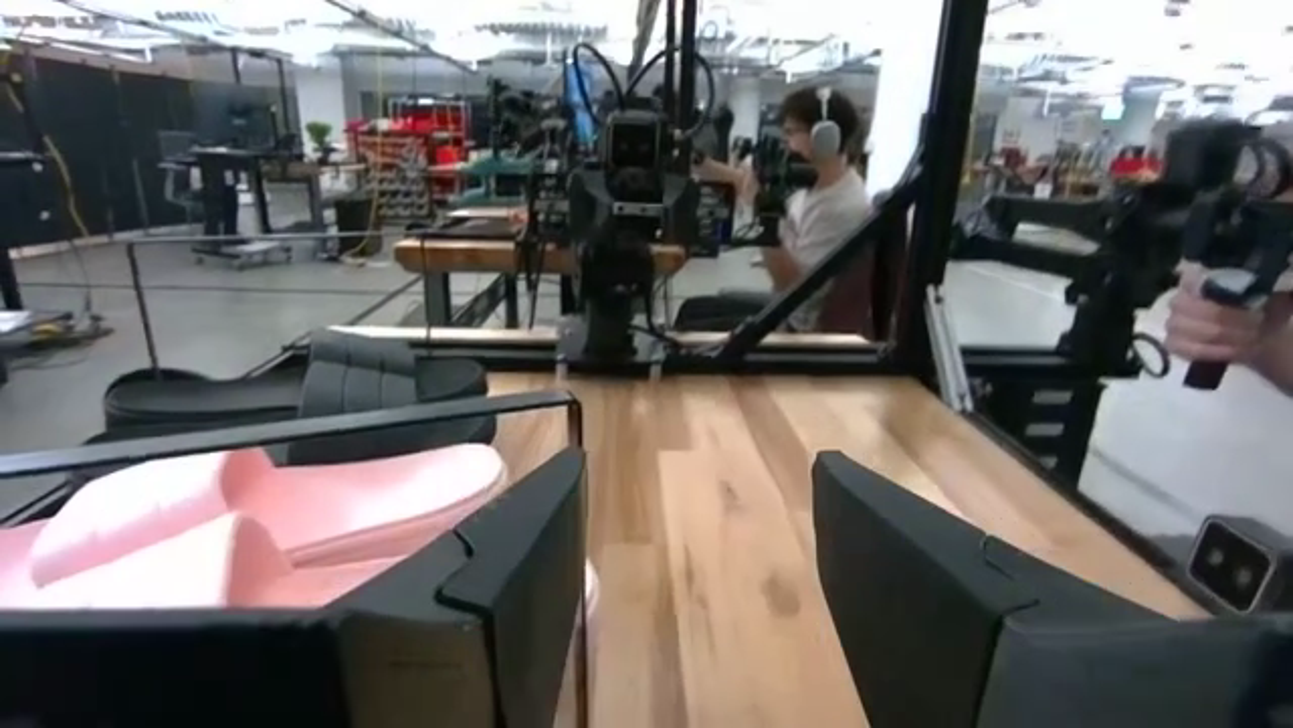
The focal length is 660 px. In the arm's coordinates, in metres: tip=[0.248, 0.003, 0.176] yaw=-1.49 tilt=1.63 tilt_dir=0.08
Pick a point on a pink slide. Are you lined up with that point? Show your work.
Pink slide: pixel (245, 530)
Where the gripper would land if it went straight down: below the picture
Gap right in the picture ~ -0.176 m
Gap up in the picture ~ 0.140 m
Picture right, in the arm's axes = (cos(yaw), sin(yaw)) = (cos(-1.49), sin(-1.49)) = (0.081, -0.997)
Picture up, in the arm's axes = (-sin(yaw), cos(yaw)) = (0.997, 0.081)
Move = gap right * picture right + gap up * picture up = -0.176 * (0.081, -0.997) + 0.140 * (0.997, 0.081) = (0.125, 0.187) m
New position = tip + move = (0.248, 0.003) + (0.125, 0.187) = (0.373, 0.190) m
Distance to move = sqrt(0.125**2 + 0.187**2) = 0.225 m
Lined up (within 0.02 m)? 0.225 >= 0.02, so no
